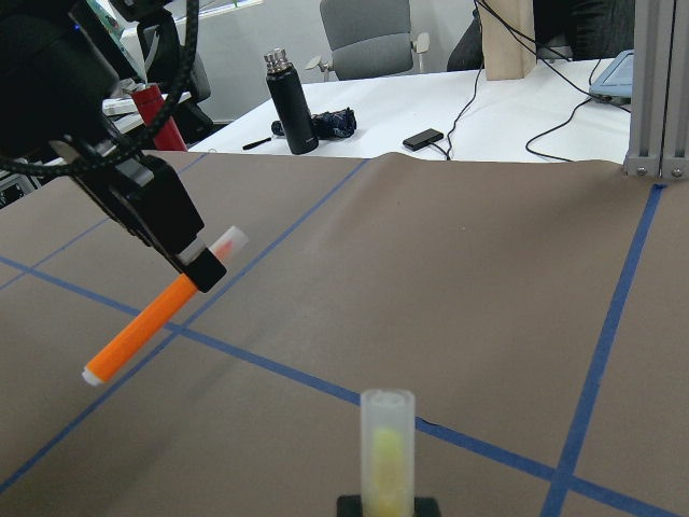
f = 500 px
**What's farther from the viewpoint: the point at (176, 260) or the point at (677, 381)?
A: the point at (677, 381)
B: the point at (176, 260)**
A

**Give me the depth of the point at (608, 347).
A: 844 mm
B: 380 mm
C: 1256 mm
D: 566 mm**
B

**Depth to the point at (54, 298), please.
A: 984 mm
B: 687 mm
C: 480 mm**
B

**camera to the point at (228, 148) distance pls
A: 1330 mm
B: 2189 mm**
A

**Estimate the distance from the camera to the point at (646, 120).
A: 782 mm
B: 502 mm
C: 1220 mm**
B

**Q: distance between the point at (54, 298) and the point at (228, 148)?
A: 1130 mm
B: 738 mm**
B

